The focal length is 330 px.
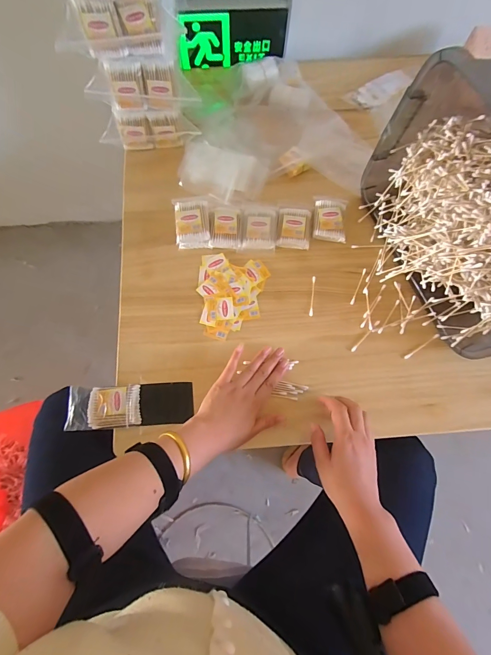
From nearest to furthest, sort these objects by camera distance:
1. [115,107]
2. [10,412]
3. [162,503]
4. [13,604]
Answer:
[13,604] → [162,503] → [115,107] → [10,412]

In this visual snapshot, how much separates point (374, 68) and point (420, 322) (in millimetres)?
532

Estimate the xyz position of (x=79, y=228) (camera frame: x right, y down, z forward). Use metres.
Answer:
(-0.546, -0.325, 1.085)

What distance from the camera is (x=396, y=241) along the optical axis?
1.792ft

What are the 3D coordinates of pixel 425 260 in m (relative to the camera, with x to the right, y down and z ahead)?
(0.278, -0.103, 0.508)

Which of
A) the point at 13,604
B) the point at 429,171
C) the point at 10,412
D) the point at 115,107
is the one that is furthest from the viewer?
the point at 10,412

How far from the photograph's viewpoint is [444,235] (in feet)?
1.579

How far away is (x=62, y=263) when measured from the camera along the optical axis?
1077 millimetres

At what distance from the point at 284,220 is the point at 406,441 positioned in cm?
41.8

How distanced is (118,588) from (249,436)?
25.2 cm

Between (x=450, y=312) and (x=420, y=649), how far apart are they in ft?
1.380

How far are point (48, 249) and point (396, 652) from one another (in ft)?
4.076

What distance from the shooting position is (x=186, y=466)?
38.0 cm

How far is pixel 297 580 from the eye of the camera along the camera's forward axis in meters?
0.450

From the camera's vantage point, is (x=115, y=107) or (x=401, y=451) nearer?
(x=401, y=451)

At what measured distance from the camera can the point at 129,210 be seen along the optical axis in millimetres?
600

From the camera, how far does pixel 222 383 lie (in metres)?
0.482

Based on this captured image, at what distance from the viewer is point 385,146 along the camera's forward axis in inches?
21.65

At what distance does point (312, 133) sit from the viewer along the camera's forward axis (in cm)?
62.1

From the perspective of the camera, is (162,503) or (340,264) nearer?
(162,503)

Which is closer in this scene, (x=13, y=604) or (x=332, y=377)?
(x=13, y=604)

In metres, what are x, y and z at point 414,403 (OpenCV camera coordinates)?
(0.259, 0.116, 0.502)

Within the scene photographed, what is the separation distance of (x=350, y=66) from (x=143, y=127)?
0.444 meters
